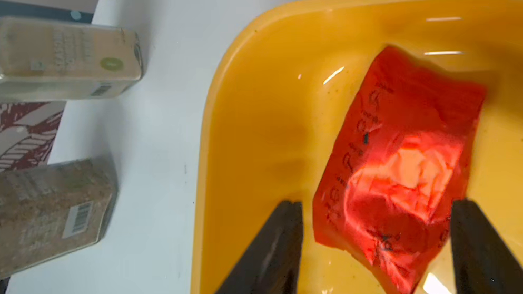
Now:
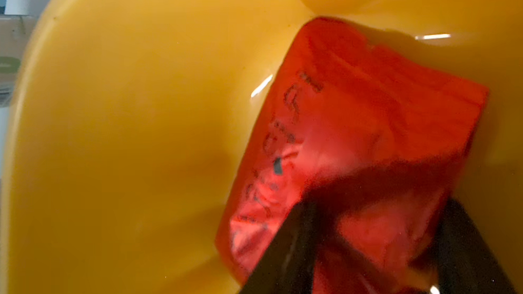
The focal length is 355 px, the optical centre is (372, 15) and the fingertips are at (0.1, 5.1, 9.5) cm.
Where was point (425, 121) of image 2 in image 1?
[453, 109]
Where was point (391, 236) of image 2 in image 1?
[436, 172]
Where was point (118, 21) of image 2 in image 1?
[282, 35]
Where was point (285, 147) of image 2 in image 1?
[371, 126]
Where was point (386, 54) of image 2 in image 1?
[427, 71]
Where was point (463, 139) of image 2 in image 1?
[474, 117]
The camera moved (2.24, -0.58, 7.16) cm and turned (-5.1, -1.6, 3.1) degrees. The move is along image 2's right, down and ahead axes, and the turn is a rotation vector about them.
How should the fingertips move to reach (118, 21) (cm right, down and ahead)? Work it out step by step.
In image 1: (282, 35)
Lens distortion: small
Corrected for the turn = (282, 35) rotated by (5.1, 1.6, -3.1) degrees = (293, 8)
Disparity in x = 293 - 118 = 175 px
Pixels from centre = 293 - 372 = -79 px
Depth = (focal length * move right - pixels from centre * move ahead) / disparity = (355 * 2.24 - (-79) * 7.16) / 175 = (795.2 - (-565.64)) / 175 = 1360.84 / 175 = 7.8 cm
Right of the camera = (x - centre x) * depth / focal length = (118 - 372) * 7.8 / 355 = -5.6 cm
Down from the camera = (y - centre y) * depth / focal length = (21 - 15) * 7.8 / 355 = 0.1 cm
Offset = (right, down, depth) - fingertips = (-5.6, 0.1, 7.8) - (0.1, 5.1, 9.5) = (-5.7, -5.0, -1.7) cm
Between the fingers? no
